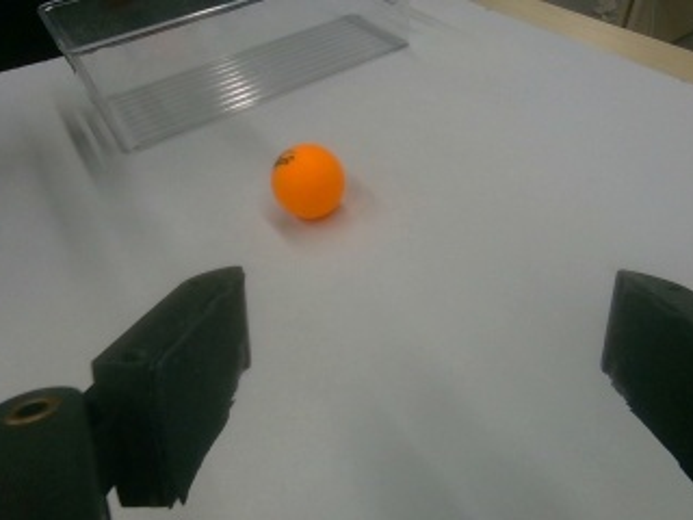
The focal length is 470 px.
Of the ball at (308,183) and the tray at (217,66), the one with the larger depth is the tray.
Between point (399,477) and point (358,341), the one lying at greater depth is point (358,341).
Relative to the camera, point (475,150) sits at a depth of 0.302 meters.
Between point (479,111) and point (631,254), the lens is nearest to point (631,254).
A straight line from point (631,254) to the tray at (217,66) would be 0.353 meters long.
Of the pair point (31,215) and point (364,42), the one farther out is point (364,42).
